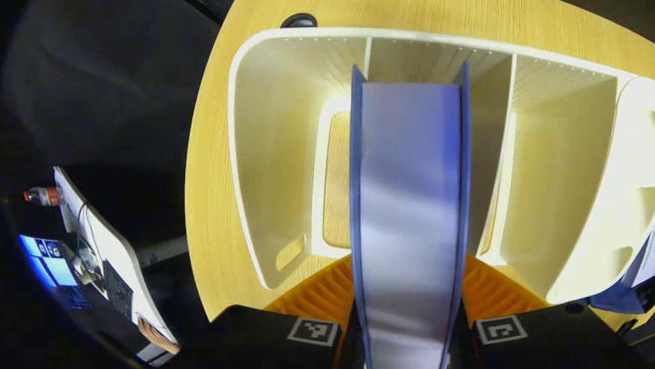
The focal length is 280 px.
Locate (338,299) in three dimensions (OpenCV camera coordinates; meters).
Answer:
(0.001, 0.055, 0.105)

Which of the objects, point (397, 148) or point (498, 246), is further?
point (498, 246)

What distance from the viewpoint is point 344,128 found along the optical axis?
305 mm

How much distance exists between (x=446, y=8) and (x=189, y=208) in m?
0.489

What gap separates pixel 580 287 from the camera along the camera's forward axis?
0.145 meters

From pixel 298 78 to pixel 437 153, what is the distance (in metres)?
0.163

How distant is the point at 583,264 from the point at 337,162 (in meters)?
0.280

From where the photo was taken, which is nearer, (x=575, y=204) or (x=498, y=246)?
(x=575, y=204)

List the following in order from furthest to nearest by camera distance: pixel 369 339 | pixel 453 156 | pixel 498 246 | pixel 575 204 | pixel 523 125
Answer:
1. pixel 498 246
2. pixel 523 125
3. pixel 575 204
4. pixel 369 339
5. pixel 453 156

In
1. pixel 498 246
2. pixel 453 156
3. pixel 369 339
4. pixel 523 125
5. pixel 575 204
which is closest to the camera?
pixel 453 156

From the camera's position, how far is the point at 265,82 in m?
0.175

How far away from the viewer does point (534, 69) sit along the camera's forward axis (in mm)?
111

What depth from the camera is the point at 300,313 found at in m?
0.095

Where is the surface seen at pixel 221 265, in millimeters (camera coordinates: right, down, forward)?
(-175, 147, 385)

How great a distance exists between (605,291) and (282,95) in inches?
21.96

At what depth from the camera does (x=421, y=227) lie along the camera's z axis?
3.25 inches

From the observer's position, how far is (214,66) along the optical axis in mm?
342

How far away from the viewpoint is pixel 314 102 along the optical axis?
0.266m

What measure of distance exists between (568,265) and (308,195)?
0.887 feet

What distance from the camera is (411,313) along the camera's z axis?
0.093 meters

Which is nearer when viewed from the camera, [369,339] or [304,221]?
[369,339]

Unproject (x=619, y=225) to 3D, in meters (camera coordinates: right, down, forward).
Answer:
(0.216, 0.054, 0.114)

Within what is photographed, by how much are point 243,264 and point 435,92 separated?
38.2 centimetres
